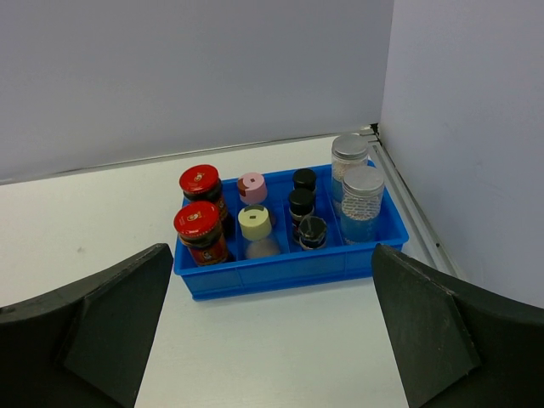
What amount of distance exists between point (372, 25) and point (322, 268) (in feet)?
1.665

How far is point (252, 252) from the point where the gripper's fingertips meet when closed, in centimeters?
38.0

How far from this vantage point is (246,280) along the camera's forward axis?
0.506m

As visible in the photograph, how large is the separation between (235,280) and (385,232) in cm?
23.8

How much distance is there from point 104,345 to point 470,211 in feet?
1.742

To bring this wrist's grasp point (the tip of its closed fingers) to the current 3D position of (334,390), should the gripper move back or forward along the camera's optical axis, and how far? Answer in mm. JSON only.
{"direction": "forward", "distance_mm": 273}

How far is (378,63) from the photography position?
732mm

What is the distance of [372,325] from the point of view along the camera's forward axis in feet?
1.564

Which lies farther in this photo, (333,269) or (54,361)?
(333,269)

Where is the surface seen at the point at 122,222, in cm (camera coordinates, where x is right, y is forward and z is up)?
(-30.4, 69.3, -4.1)

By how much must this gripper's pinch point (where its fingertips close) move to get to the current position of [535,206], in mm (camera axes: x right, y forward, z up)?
(295, 216, 16)

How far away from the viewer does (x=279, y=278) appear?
51.1cm

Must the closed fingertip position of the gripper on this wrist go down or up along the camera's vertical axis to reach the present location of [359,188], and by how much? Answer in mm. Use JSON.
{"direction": "up", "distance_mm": 40}

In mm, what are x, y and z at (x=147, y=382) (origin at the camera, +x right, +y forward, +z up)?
(-167, 457, -248)

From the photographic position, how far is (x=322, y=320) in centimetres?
49.0

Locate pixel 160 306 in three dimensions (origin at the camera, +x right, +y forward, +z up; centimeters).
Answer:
(-4.5, 13.7, -4.3)

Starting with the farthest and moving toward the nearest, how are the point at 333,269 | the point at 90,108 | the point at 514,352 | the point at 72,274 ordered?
the point at 90,108, the point at 72,274, the point at 333,269, the point at 514,352

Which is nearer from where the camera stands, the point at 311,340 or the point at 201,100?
the point at 311,340

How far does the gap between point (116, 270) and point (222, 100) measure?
71.5 cm

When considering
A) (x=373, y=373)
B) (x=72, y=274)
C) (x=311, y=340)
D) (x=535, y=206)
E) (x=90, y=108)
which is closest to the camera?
(x=535, y=206)

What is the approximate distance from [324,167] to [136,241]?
0.386 m

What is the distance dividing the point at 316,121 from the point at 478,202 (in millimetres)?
449

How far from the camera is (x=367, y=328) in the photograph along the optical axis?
47.4cm

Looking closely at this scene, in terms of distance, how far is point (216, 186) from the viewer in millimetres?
538

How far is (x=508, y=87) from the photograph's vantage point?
38.0 cm

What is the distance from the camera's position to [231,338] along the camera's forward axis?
1.599 ft
